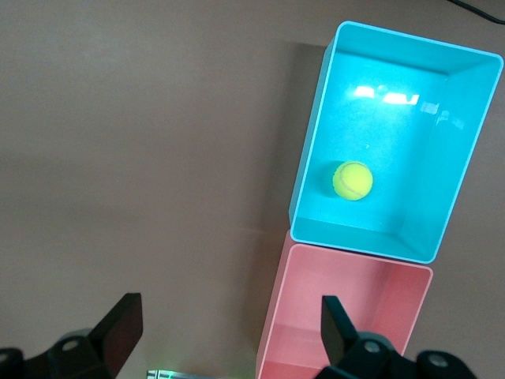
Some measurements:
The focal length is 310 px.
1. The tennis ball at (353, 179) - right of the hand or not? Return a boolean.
true
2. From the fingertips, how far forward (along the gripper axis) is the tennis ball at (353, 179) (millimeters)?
335 millimeters
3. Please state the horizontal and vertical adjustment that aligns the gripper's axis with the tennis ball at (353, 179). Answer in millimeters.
right by 174 millimeters, up by 39 millimeters
